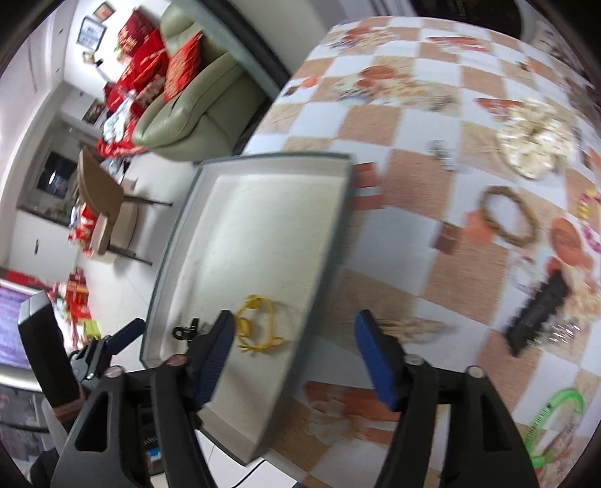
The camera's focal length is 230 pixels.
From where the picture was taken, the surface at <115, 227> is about 1557 millimetres away.
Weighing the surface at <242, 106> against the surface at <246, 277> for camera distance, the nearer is the surface at <246, 277>.
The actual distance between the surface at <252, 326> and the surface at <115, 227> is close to 2055 millimetres.
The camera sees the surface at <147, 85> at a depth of 1169 millimetres.
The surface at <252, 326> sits 212 millimetres from the camera.
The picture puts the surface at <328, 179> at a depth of 220 millimetres.
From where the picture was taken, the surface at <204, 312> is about 248 millimetres away.
